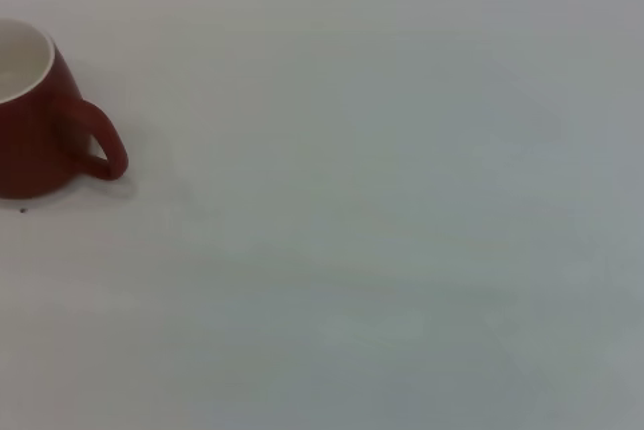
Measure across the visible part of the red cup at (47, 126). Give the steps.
Actual size ~ 10.2 cm
Edge pixels: (47, 35), (47, 192)
Size in pixels = 192 - 35 = 157 px
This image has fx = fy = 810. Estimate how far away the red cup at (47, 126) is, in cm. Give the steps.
Depth = focal length * actual size / size in pixels = 810 * 10.2 / 157 = 52.6 cm
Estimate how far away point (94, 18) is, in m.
0.64
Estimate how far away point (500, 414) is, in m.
0.51
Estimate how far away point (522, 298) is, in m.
0.55
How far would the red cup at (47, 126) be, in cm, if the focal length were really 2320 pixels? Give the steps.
Depth = focal length * actual size / size in pixels = 2320 * 10.2 / 157 = 150.7 cm
